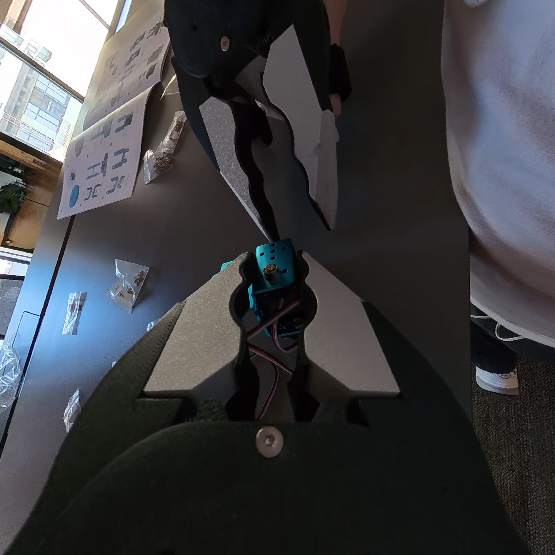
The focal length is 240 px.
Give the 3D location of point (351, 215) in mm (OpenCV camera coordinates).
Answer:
(53, -44, 170)

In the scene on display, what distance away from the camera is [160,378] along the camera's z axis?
67 mm

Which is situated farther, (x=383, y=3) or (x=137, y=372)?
(x=383, y=3)

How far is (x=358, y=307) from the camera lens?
91 mm

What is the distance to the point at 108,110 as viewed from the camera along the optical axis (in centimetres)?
47.1

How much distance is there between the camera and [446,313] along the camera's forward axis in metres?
0.130

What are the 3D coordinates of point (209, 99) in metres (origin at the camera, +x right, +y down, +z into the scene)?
(-0.043, -0.113, 0.149)

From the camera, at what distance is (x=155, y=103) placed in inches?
14.90

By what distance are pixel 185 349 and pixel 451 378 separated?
13.1cm

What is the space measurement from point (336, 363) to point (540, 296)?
12.0 cm

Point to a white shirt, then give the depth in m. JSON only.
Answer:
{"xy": [514, 146], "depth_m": 0.094}

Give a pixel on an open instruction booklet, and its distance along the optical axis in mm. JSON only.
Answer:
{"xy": [108, 141], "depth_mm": 416}

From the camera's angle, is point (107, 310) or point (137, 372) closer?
point (137, 372)

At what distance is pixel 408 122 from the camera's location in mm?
164

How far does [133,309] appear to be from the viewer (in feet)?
0.917

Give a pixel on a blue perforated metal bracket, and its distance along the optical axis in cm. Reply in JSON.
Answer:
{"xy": [271, 268], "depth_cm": 12.7}

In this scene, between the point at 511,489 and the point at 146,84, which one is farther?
the point at 511,489

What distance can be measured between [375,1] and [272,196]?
185 millimetres

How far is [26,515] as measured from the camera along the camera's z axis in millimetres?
295

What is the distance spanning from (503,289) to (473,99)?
9.8 centimetres
